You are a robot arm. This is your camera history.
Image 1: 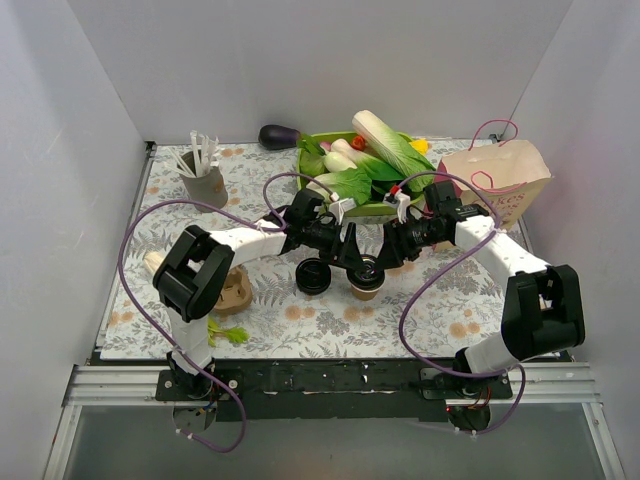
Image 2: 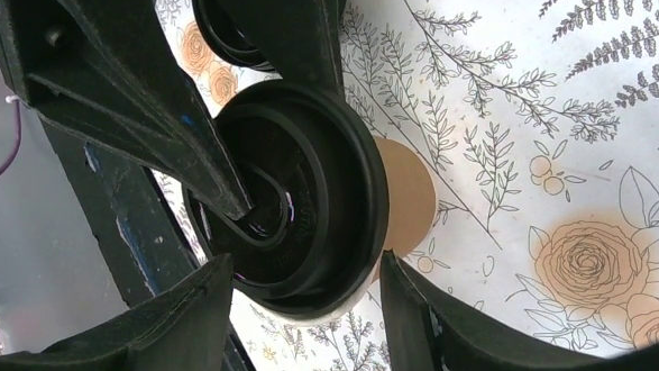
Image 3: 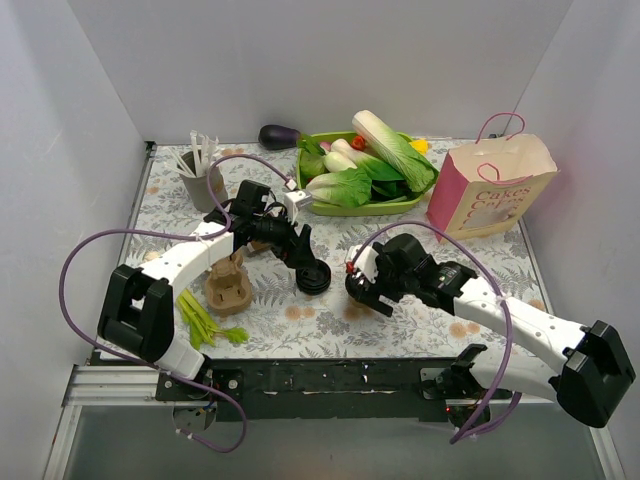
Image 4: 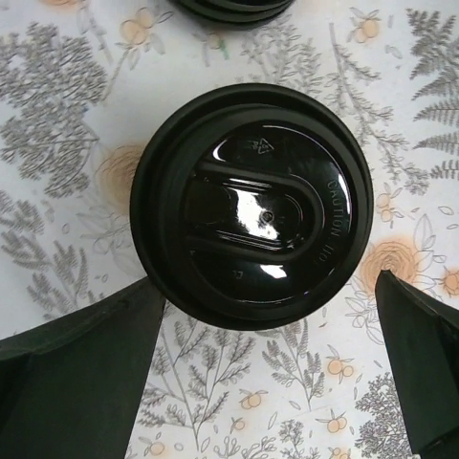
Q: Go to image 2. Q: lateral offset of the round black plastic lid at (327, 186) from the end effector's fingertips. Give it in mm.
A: Right: 7 mm.
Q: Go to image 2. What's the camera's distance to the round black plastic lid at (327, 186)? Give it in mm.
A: Approximately 139 mm.
